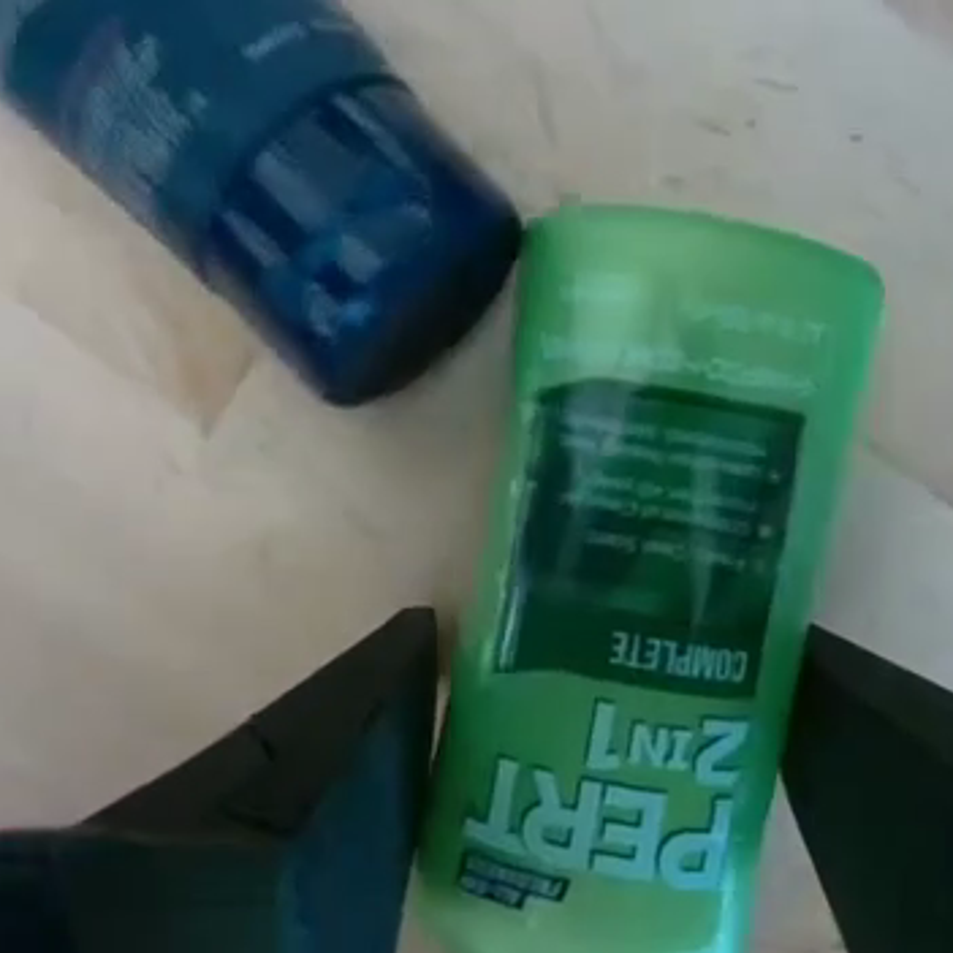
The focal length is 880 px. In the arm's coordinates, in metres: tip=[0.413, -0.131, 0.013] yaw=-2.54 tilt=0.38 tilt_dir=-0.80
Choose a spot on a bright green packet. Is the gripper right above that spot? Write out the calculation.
Bright green packet: at (666, 544)
Spot straight below the gripper: (604, 650)
Error right in the image: about 0.005 m
Error up in the image: about 0.013 m
Image right, in the arm's axes = (cos(yaw), sin(yaw)) = (cos(-2.54), sin(-2.54)) = (-0.824, -0.566)
Image up, in the arm's axes = (-sin(yaw), cos(yaw)) = (0.566, -0.824)
Move = error right * image right + error up * image up = 0.005 * (-0.824, -0.566) + 0.013 * (0.566, -0.824) = (0.003, -0.014) m
New position = tip + move = (0.413, -0.131) + (0.003, -0.014) = (0.416, -0.145) m
Length of the move = sqrt(0.003^2 + (-0.014)^2) = 0.014 m
Lined up (within 0.02 m)? 0.014 < 0.02, so yes
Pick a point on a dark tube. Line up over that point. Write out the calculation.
Dark tube: at (259, 150)
Spot straight below the gripper: (604, 650)
Error right in the image: about -0.037 m
Error up in the image: about 0.057 m
Image right, in the arm's axes = (cos(yaw), sin(yaw)) = (cos(-2.54), sin(-2.54)) = (-0.824, -0.566)
Image up, in the arm's axes = (-sin(yaw), cos(yaw)) = (0.566, -0.824)
Move = error right * image right + error up * image up = -0.037 * (-0.824, -0.566) + 0.057 * (0.566, -0.824) = (0.063, -0.026) m
New position = tip + move = (0.413, -0.131) + (0.063, -0.026) = (0.476, -0.157) m
Length of the move = sqrt(0.063^2 + (-0.026)^2) = 0.068 m
Lined up to begin with (within 0.02 m)? 0.068 >= 0.02, so no
